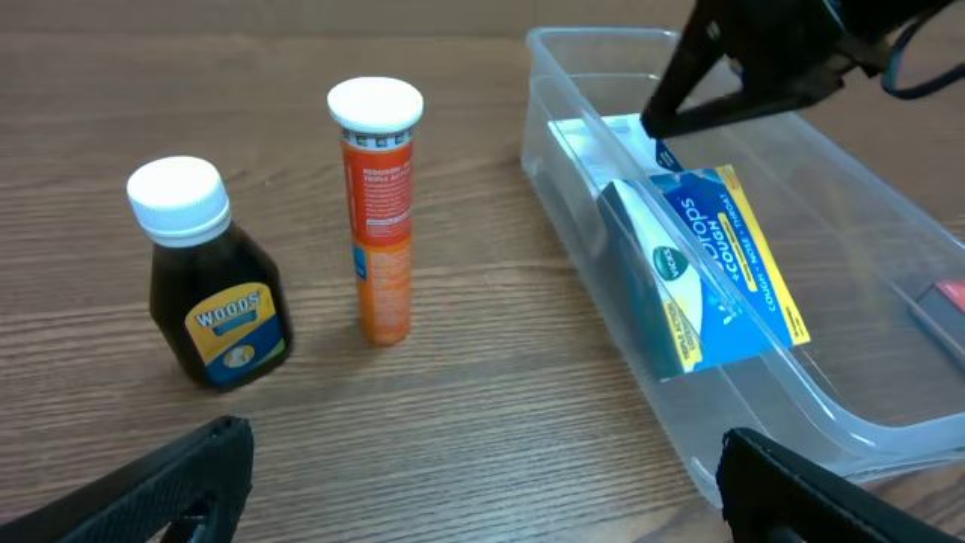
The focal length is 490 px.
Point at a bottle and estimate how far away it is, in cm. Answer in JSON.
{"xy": [219, 309], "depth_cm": 19.9}
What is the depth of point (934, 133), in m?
0.527
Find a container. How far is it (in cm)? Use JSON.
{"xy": [855, 394], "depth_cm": 27.6}
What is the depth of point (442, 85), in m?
0.476
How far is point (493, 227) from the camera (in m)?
0.340
